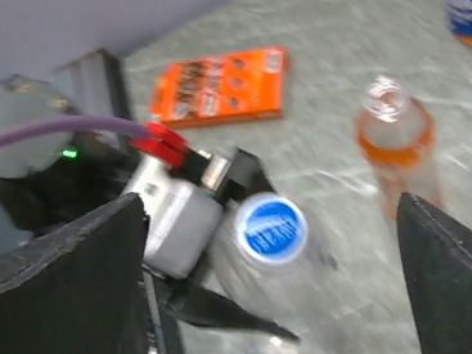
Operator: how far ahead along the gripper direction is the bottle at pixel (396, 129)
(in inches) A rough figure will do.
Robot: 7
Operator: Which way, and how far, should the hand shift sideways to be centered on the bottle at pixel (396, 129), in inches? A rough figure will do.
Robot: 3 right
